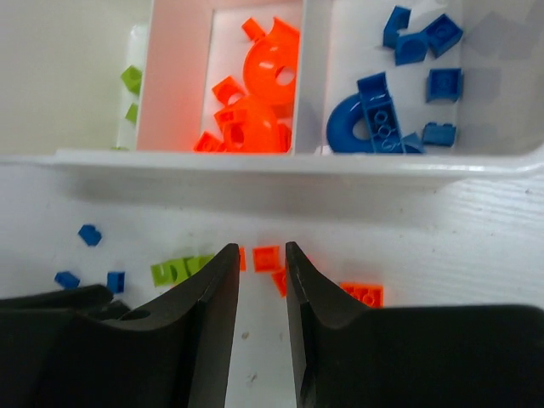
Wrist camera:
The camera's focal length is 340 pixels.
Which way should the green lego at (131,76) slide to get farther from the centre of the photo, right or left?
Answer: Left
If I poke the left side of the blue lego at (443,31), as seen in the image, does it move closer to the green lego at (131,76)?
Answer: No
